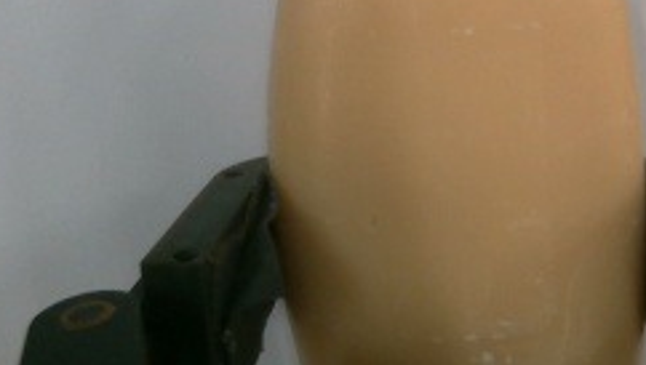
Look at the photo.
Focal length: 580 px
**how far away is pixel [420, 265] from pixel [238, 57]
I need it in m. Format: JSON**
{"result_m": 0.062}

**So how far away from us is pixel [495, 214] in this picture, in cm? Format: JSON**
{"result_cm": 6.7}

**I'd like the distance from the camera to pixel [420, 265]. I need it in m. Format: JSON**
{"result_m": 0.069}

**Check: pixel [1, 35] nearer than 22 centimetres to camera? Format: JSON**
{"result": true}

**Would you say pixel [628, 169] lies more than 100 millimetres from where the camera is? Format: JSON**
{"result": false}

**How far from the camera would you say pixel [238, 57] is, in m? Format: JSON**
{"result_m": 0.112}

